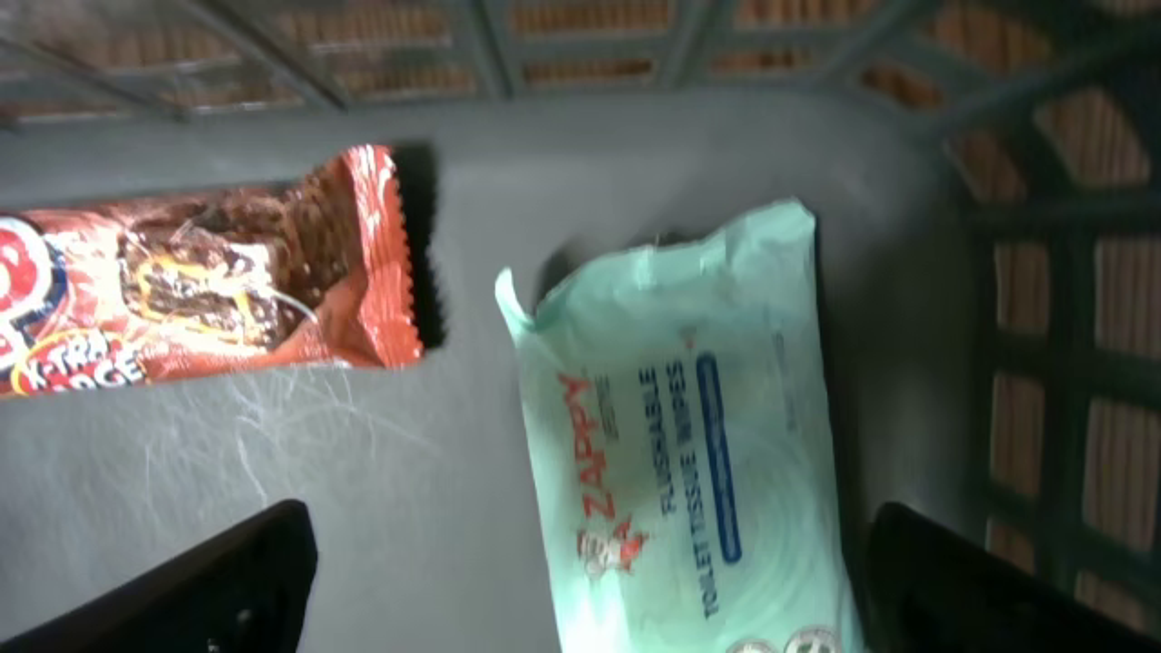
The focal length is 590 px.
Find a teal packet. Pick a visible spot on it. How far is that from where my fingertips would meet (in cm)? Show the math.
Where the fingertips would meet: at (578, 535), depth ≈ 9.5 cm
Teal packet: at (672, 350), depth ≈ 12.5 cm
Forward = object depth - fingertip depth = 12.5 - 9.5 = 3.0 cm
Right of the fingertips ≈ 1.9 cm
Down from the fingertips ≈ -2.9 cm
Distance = √(forward² + right² + down²) = √(3.0² + 1.9² + (-2.9)²) = 4.6 cm
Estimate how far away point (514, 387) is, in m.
0.150
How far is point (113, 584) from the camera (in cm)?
16.0
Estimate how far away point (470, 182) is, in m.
0.141
